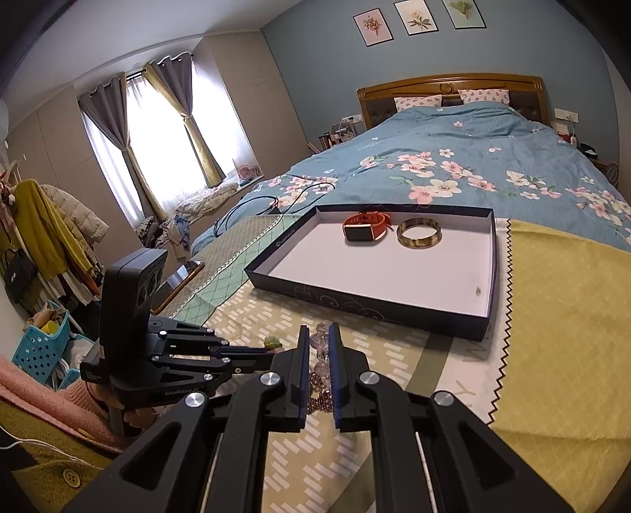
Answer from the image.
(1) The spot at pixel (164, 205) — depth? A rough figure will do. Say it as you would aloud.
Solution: Seven feet.
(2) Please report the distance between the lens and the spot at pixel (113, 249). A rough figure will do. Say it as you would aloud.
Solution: Five feet.
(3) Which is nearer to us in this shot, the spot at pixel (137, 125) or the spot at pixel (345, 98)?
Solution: The spot at pixel (137, 125).
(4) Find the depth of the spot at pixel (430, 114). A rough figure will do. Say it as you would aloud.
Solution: Five feet.
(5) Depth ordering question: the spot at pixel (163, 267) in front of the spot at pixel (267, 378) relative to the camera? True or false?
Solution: False.
